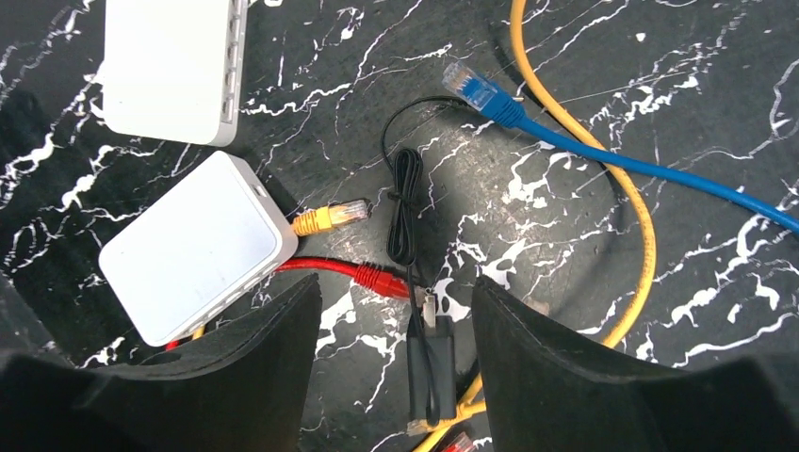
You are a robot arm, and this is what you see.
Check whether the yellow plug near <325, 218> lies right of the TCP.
no
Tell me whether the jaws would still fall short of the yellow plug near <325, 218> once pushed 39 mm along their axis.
yes
